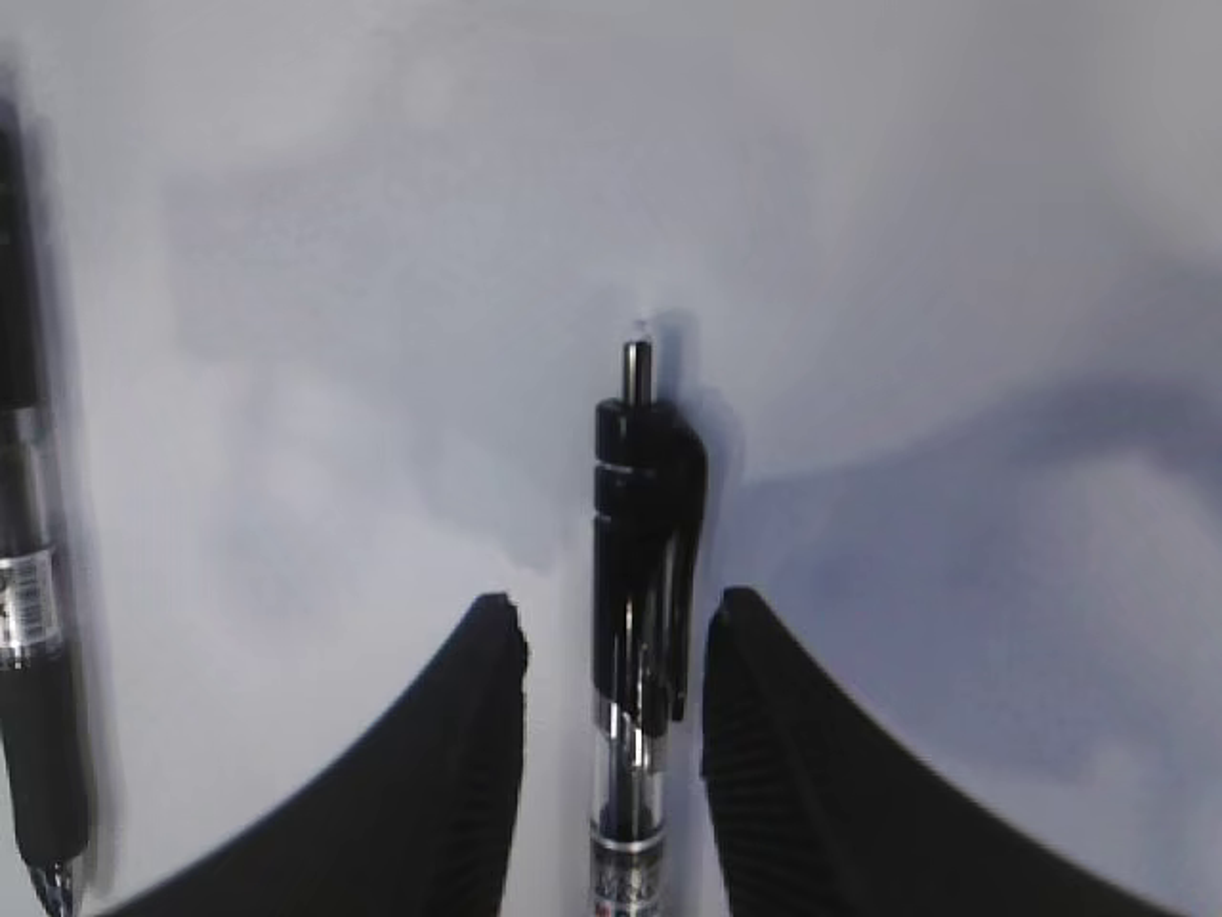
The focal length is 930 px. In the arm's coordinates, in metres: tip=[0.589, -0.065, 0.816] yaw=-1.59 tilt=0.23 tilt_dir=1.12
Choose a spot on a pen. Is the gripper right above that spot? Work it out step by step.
Pen: pixel (652, 472)
Where the gripper would land: (622, 571)
Offset right in the image ≈ 0.004 m
Offset up in the image ≈ 0.015 m
Image right, in the arm's axes = (cos(yaw), sin(yaw)) = (cos(-1.59), sin(-1.59)) = (-0.019, -1.000)
Image up, in the arm's axes = (-sin(yaw), cos(yaw)) = (1.000, -0.019)
Move = offset right × image right + offset up × image up = 0.004 × (-0.019, -1.000) + 0.015 × (1.000, -0.019) = (0.015, -0.004) m
New position = tip + move = (0.589, -0.065) + (0.015, -0.004) = (0.604, -0.069) m
Distance to move = √(0.015² + (-0.004)²) = 0.016 m
Lined up (within 0.02 m)? 0.016 < 0.02, so yes
